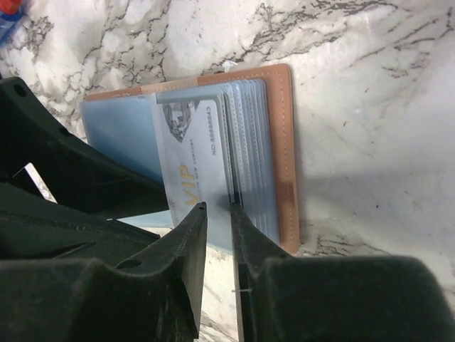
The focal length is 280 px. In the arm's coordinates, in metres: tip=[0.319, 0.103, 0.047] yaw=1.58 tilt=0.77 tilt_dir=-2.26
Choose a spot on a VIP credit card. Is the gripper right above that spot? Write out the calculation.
VIP credit card: at (185, 122)
Where the gripper would land: (224, 206)
Error right in the picture ≈ -0.027 m
Error up in the picture ≈ 0.041 m
Picture right, in the arm's axes = (cos(yaw), sin(yaw)) = (cos(1.58), sin(1.58)) = (-0.009, 1.000)
Picture up, in the arm's axes = (-sin(yaw), cos(yaw)) = (-1.000, -0.009)
Move = error right × picture right + error up × picture up = -0.027 × (-0.009, 1.000) + 0.041 × (-1.000, -0.009) = (-0.041, -0.027) m
New position = tip + move = (0.319, 0.103) + (-0.041, -0.027) = (0.278, 0.076) m
Distance to move = √((-0.041)² + (-0.027)²) = 0.049 m
Lined up (within 0.02 m)? 0.049 ≥ 0.02, so no
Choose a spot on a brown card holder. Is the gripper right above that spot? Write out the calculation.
Brown card holder: at (275, 75)
Where the gripper would land: (224, 206)
Error right in the picture ≈ 0.016 m
Error up in the picture ≈ 0.066 m
Picture right, in the arm's axes = (cos(yaw), sin(yaw)) = (cos(1.58), sin(1.58)) = (-0.009, 1.000)
Picture up, in the arm's axes = (-sin(yaw), cos(yaw)) = (-1.000, -0.009)
Move = error right × picture right + error up × picture up = 0.016 × (-0.009, 1.000) + 0.066 × (-1.000, -0.009) = (-0.066, 0.015) m
New position = tip + move = (0.319, 0.103) + (-0.066, 0.015) = (0.253, 0.118) m
Distance to move = √((-0.066)² + 0.015²) = 0.068 m
Lined up (within 0.02 m)? 0.068 ≥ 0.02, so no
